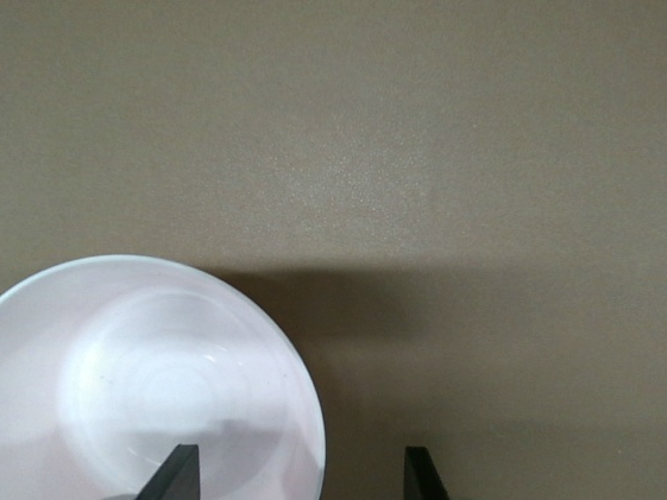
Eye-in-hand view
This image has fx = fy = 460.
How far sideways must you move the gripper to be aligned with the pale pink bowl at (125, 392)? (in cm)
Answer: left 7 cm
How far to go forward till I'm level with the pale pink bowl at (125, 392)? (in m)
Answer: approximately 0.02 m
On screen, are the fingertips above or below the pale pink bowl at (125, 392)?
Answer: below
